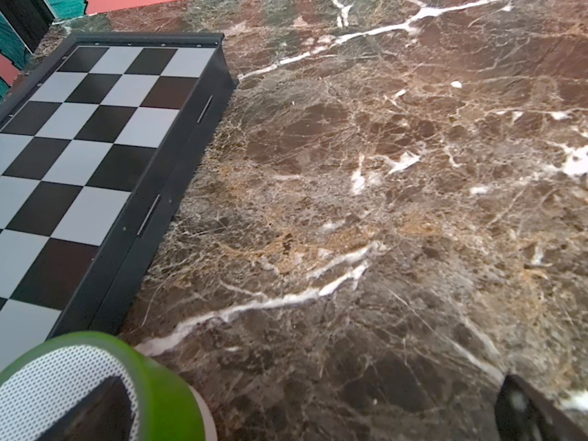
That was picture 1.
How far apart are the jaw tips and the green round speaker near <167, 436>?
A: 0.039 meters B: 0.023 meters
A
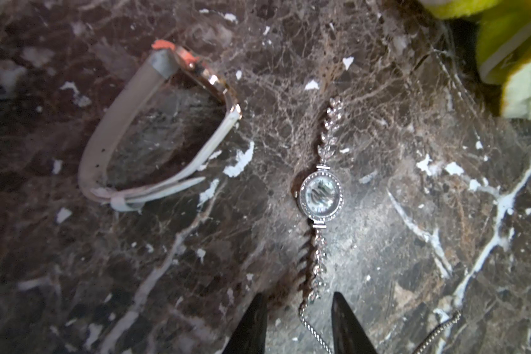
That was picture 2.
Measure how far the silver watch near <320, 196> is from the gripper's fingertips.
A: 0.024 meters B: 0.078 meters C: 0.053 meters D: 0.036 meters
C
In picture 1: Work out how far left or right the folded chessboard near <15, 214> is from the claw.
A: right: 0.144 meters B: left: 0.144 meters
B
